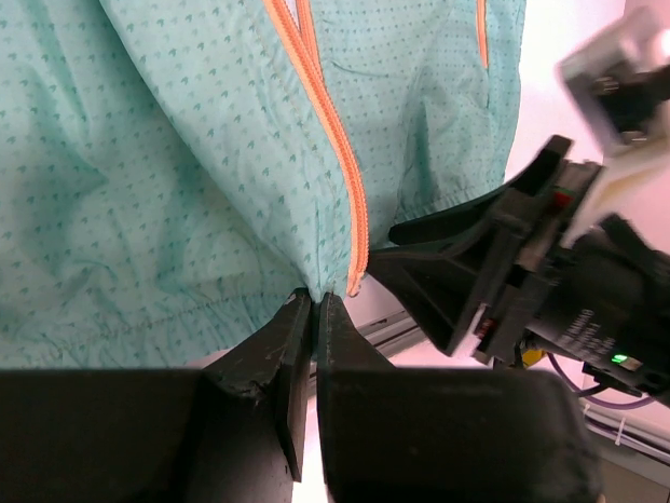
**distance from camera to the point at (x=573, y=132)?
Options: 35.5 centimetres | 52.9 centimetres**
52.9 centimetres

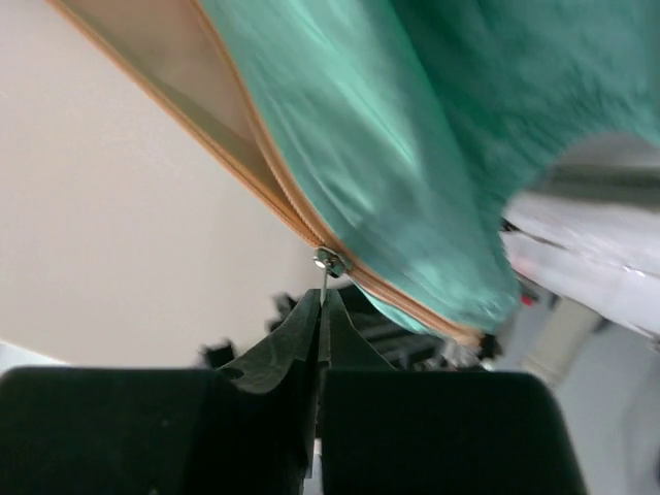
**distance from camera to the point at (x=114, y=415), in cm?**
3.1 centimetres

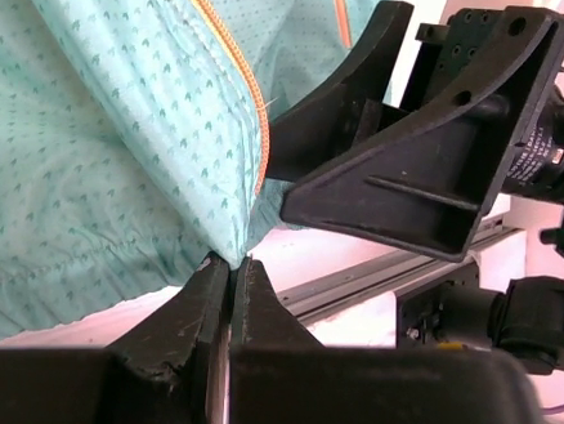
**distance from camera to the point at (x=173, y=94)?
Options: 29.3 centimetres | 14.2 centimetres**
14.2 centimetres

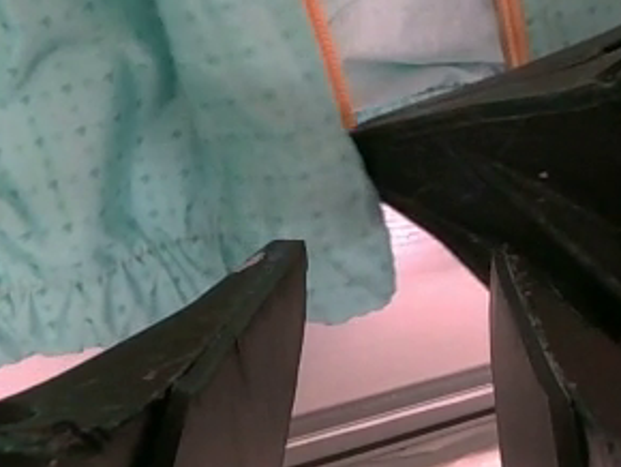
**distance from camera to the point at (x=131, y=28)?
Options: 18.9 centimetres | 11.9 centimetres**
18.9 centimetres

